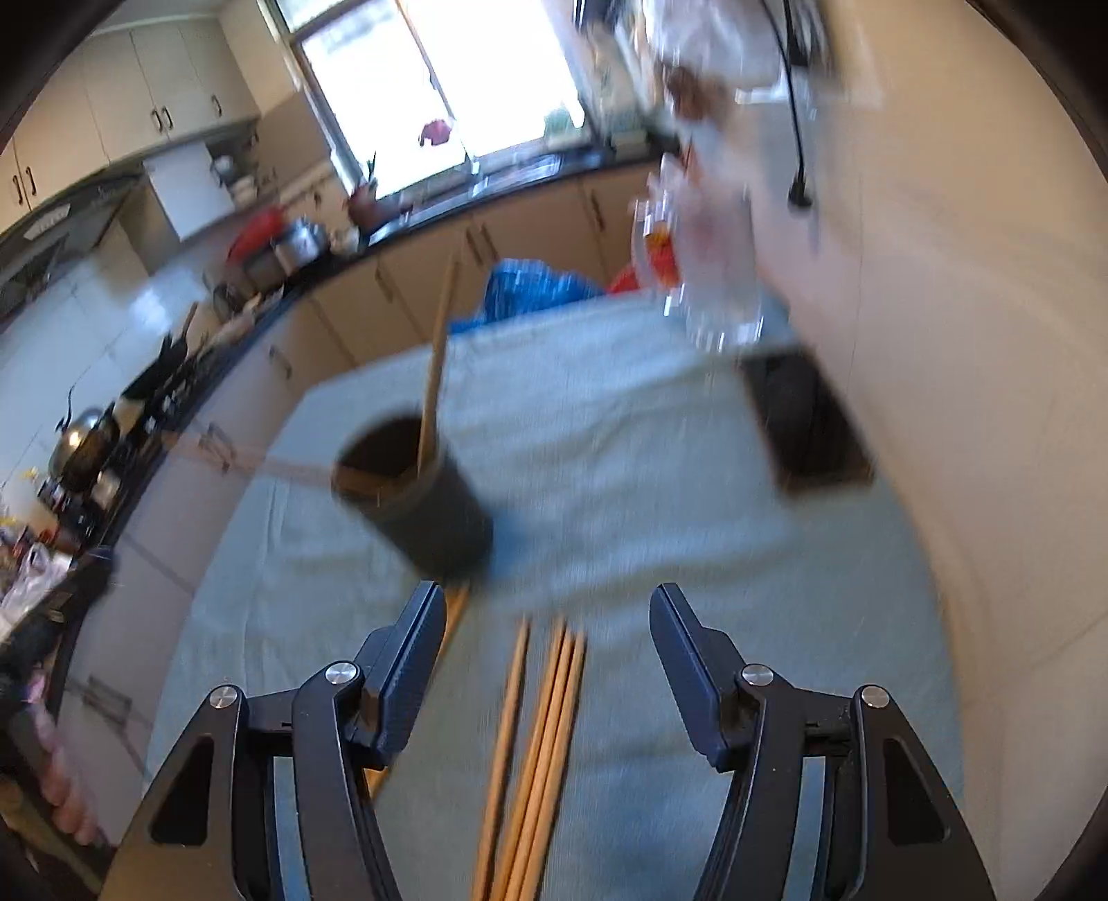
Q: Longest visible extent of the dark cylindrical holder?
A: It comes to about 12.6 cm.
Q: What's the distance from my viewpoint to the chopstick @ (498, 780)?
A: About 19.2 cm from the camera.
